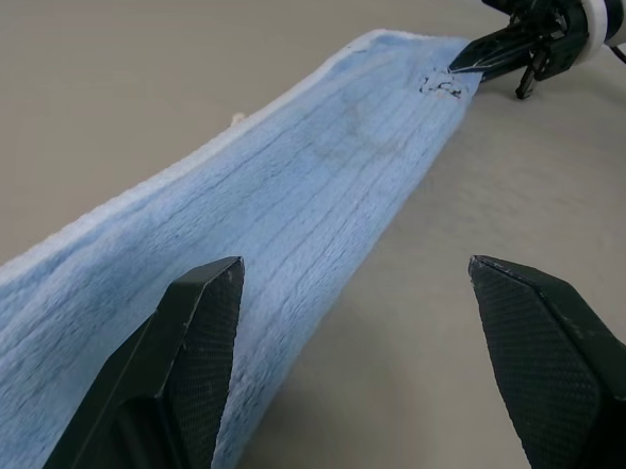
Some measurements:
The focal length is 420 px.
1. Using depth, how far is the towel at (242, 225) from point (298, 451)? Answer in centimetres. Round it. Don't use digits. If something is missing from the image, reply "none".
Nine centimetres.
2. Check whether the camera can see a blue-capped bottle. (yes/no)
No.
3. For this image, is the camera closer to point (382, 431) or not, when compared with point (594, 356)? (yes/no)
No.
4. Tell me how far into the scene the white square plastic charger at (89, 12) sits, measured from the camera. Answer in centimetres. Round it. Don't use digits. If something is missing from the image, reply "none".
none
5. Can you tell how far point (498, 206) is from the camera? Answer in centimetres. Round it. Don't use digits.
Twenty-three centimetres.
